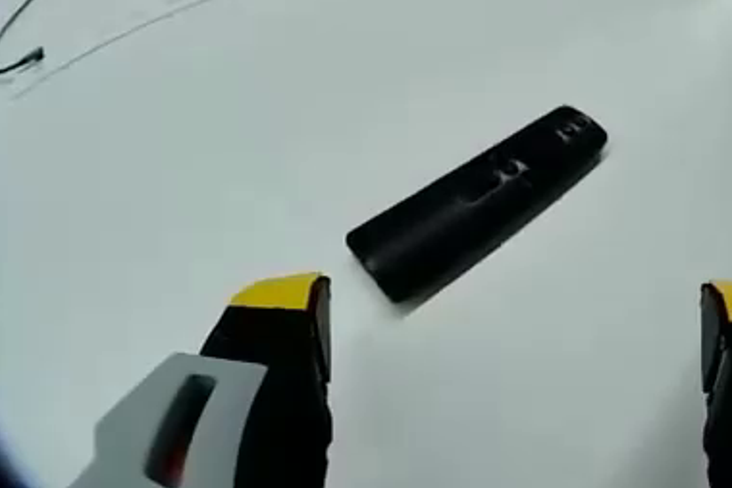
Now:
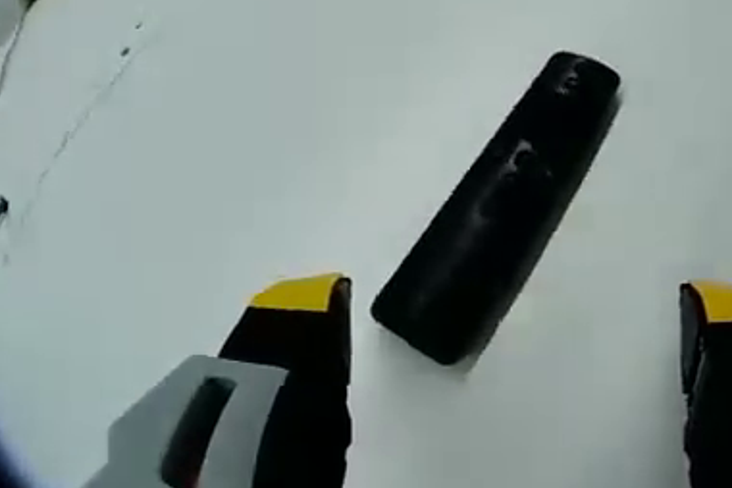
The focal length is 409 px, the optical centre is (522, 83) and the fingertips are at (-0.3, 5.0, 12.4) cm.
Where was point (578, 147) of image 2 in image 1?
[558, 177]
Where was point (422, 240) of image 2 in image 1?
[410, 199]
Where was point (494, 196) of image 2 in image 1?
[479, 189]
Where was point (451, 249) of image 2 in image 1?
[433, 216]
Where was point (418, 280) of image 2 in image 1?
[397, 228]
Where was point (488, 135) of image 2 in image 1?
[487, 146]
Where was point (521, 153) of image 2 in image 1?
[510, 166]
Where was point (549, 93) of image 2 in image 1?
[549, 132]
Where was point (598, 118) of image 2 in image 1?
[580, 163]
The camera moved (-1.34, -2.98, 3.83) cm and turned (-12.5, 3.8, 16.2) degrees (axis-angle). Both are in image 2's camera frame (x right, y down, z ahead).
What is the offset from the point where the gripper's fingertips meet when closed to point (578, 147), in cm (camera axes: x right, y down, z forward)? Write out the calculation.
In image 1: (558, 177)
Lens distortion: small
Corrected for the turn = (558, 177) rotated by (12.5, -3.8, -16.2) degrees = (542, 78)
Disparity in y = 78 - 147 = -69 px
Pixels from centre = 78 - 83 = -5 px
Depth = (focal length * move down - pixels from centre * move ahead) / disparity = (409 * (-2.98) - (-5) * 3.83) / (-69) = (-1218.82 - (-19.15)) / (-69) = -1199.67 / (-69) = 17.4 cm
Right of the camera = (x - centre x) * depth / focal length = (578 - 522) * 17.4 / 409 = 2.4 cm
Down from the camera = (y - centre y) * depth / focal length = (147 - 83) * 17.4 / 409 = 2.7 cm
Offset = (right, down, depth) - fingertips = (2.4, 2.7, 17.4) - (-0.3, 5.0, 12.4) = (2.7, -2.3, 5.0) cm
Would closing now pinch that exact spot? no
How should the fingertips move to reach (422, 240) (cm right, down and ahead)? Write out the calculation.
In image 1: (410, 199)
Lens distortion: small
Corrected for the turn = (410, 199) rotated by (12.5, -3.8, -16.2) degrees = (410, 138)
Disparity in y = 138 - 240 = -102 px
Pixels from centre = 138 - 83 = 55 px
Depth = (focal length * move down - pixels from centre * move ahead) / disparity = (409 * (-2.98) - 55 * 3.83) / (-102) = (-1218.82 - 210.65) / (-102) = -1429.47 / (-102) = 14.0 cm
Right of the camera: about -3.7 cm
Down from the camera: about 5.8 cm
Offset = (right, down, depth) - fingertips = (-3.7, 5.8, 14.0) - (-0.3, 5.0, 12.4) = (-3.4, 0.8, 1.6) cm
Would closing now pinch that exact spot? no
